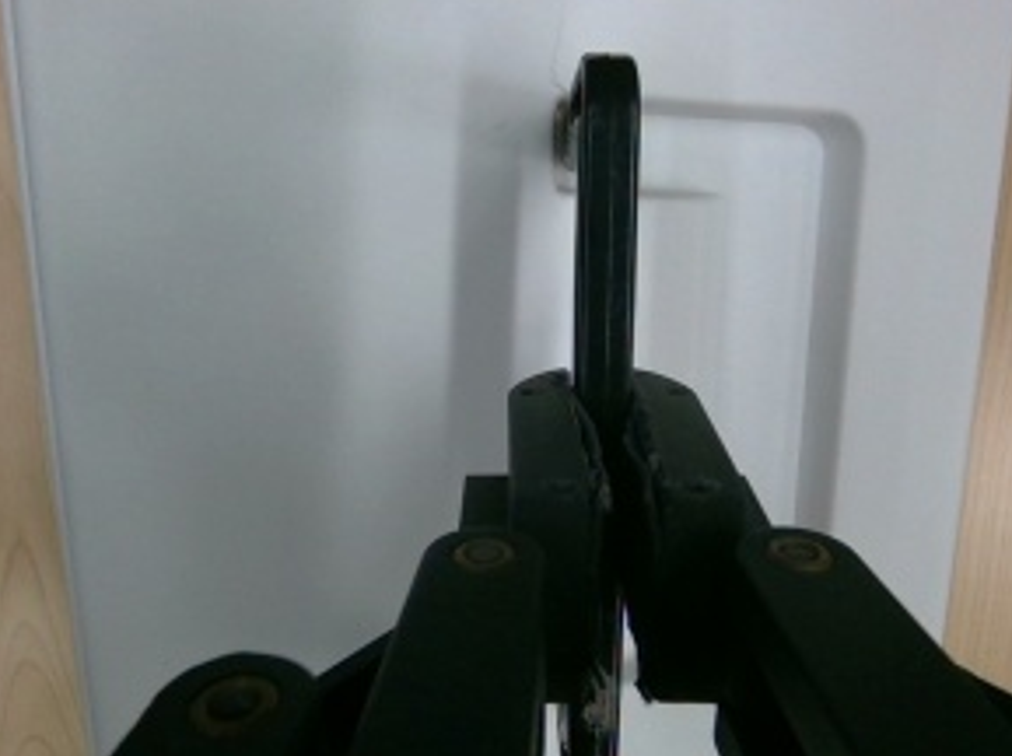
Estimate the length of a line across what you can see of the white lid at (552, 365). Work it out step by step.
Actual span ~ 36.9 cm
Opposite edges: (47, 365), (975, 365)
Span in the image = 975 - 47 = 928 px
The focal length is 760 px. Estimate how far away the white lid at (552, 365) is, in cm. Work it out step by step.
Distance = focal length * actual span / span in the image = 760 * 36.9 / 928 = 30.2 cm
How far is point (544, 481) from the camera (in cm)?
8.0
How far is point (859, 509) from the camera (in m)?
0.333
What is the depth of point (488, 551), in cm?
7.4
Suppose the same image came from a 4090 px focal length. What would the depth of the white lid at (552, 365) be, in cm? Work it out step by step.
Distance = focal length * actual span / span in the image = 4090 * 36.9 / 928 = 162.6 cm
